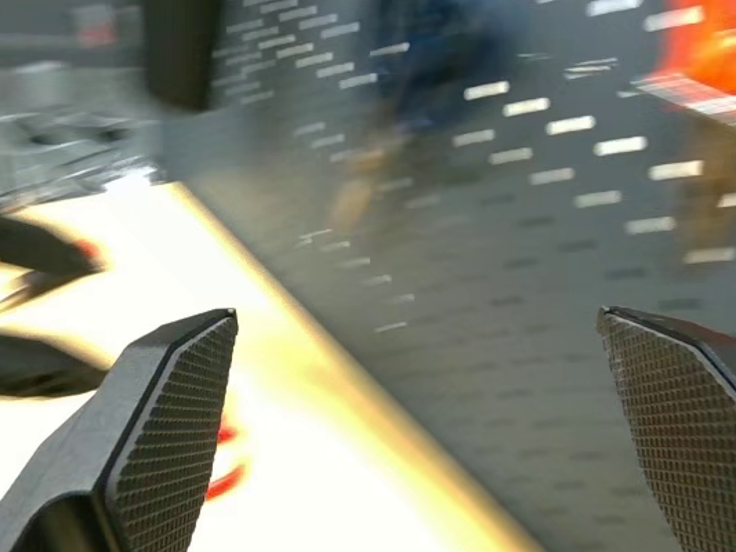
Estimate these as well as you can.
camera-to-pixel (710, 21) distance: 176 millimetres
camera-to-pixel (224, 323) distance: 97 millimetres
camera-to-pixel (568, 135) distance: 224 millimetres
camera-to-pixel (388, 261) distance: 337 millimetres
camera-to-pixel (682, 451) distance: 79 millimetres
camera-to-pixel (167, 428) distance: 71 millimetres
